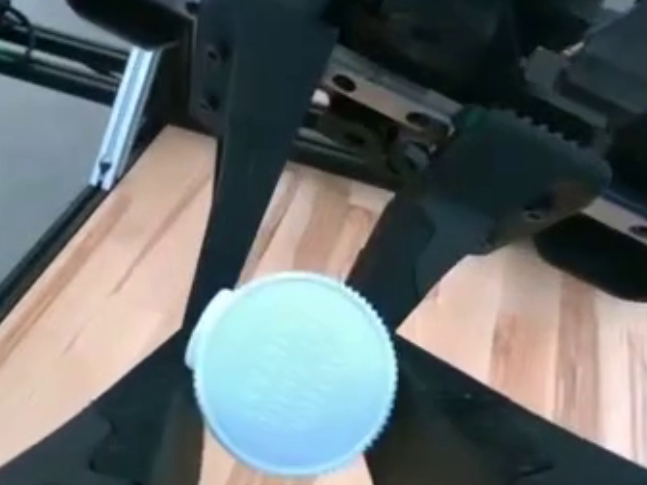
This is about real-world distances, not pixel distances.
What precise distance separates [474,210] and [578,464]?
0.259 ft

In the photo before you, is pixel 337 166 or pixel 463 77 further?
pixel 337 166

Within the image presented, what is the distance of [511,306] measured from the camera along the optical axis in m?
0.498

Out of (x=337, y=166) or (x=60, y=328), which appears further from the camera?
(x=337, y=166)

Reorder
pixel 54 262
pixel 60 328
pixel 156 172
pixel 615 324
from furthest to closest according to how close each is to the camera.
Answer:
1. pixel 156 172
2. pixel 615 324
3. pixel 54 262
4. pixel 60 328

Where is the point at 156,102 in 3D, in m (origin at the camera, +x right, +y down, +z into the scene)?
(-0.156, -0.131, 0.568)

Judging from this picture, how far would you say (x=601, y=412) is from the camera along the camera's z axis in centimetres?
44.5

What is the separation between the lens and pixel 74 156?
54.3 centimetres

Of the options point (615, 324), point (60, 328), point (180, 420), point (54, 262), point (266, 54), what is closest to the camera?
point (180, 420)

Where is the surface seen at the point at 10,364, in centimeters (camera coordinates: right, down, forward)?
(-20.5, 8.1, 38.2)

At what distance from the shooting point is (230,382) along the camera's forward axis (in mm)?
81

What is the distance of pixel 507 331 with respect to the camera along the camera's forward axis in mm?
480

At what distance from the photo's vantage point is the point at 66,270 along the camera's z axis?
0.446 meters

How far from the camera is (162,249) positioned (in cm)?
47.7

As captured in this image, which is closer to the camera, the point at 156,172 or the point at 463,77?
the point at 463,77

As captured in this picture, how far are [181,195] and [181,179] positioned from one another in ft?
0.067

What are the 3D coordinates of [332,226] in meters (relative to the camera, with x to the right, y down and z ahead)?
(0.005, -0.014, 0.528)

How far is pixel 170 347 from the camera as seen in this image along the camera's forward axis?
0.305ft

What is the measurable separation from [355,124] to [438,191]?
3.7cm

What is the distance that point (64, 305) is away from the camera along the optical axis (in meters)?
0.423

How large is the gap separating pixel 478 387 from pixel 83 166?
0.517 m

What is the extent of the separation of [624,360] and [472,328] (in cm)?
10.7
